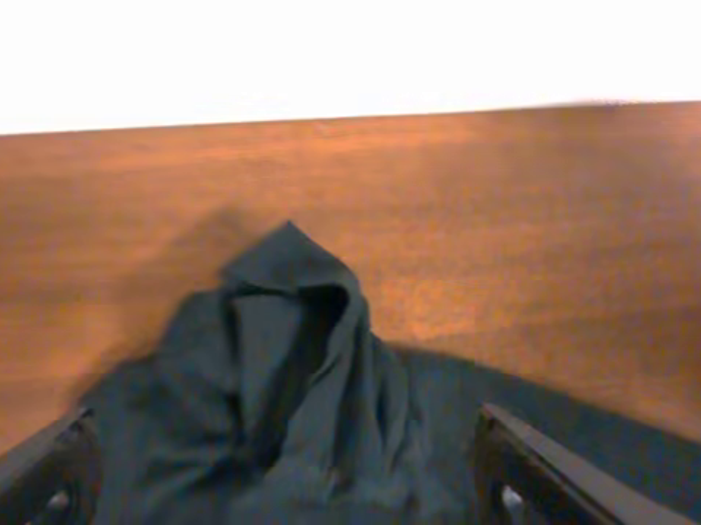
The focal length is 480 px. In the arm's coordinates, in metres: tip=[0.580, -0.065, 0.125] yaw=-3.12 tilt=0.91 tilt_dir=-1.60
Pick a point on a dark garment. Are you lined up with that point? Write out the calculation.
Dark garment: pixel (279, 423)
Where the gripper would land if lowered vertically: (268, 464)
Gap right in the image: about 0.004 m
Gap up in the image: about 0.017 m
Image right, in the arm's axes = (cos(yaw), sin(yaw)) = (cos(-3.12), sin(-3.12)) = (-1.000, -0.022)
Image up, in the arm's axes = (-sin(yaw), cos(yaw)) = (0.022, -1.000)
Move = gap right * image right + gap up * image up = 0.004 * (-1.000, -0.022) + 0.017 * (0.022, -1.000) = (-0.004, -0.017) m
New position = tip + move = (0.580, -0.065) + (-0.004, -0.017) = (0.576, -0.082) m
Length of the move = sqrt((-0.004)^2 + (-0.017)^2) = 0.017 m
Lined up (within 0.02 m)? 0.017 < 0.02, so yes
